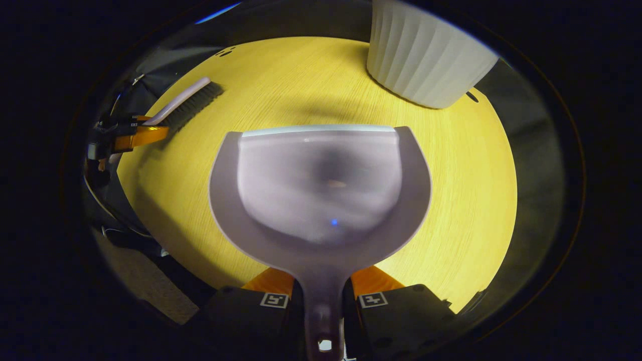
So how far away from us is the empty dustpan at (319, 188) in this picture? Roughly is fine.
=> Looks like 169 mm.
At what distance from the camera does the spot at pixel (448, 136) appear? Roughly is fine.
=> Its depth is about 210 mm.
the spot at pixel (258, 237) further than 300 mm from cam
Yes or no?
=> No
